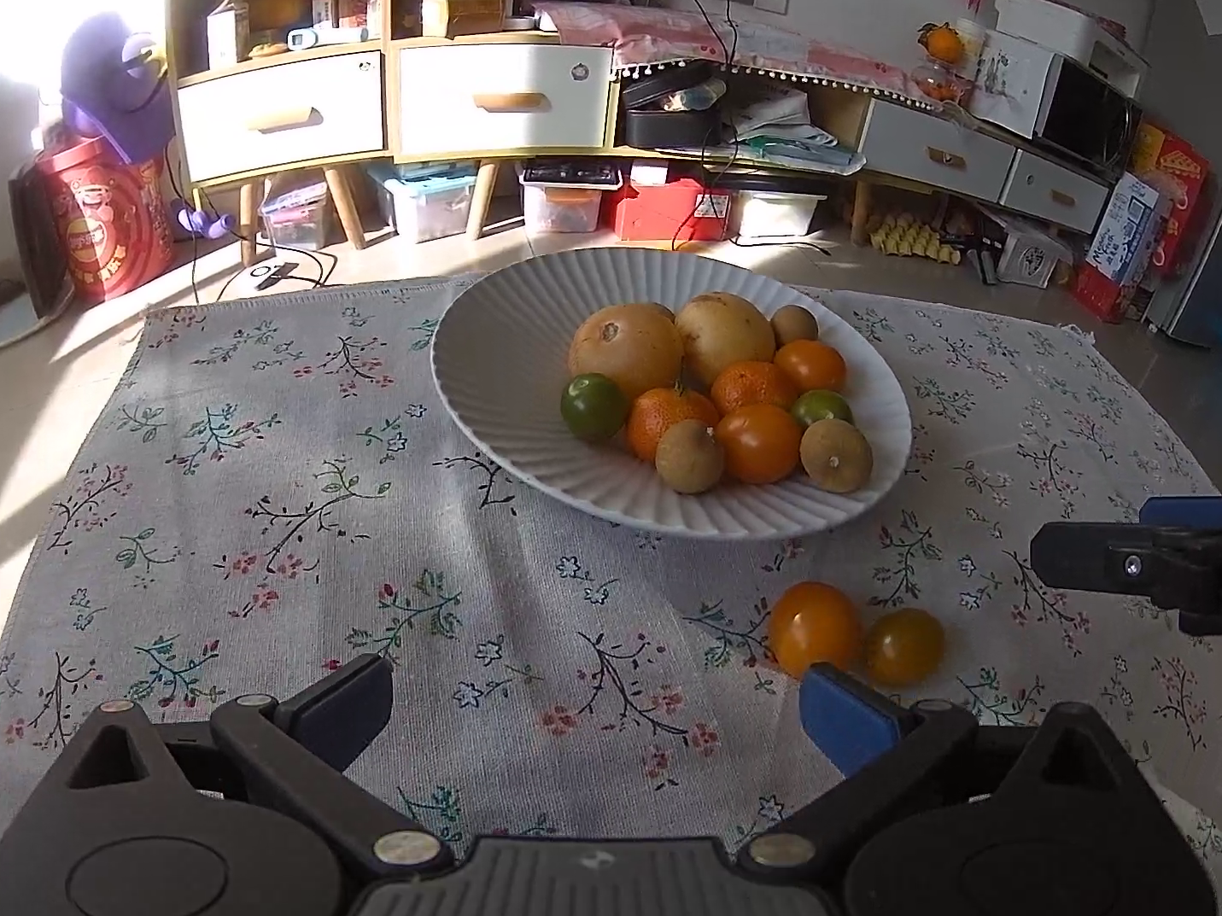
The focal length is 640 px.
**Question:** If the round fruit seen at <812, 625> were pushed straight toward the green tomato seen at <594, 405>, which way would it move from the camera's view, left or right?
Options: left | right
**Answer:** left

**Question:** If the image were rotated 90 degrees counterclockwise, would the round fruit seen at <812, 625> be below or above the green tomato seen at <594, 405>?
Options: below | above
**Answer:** above

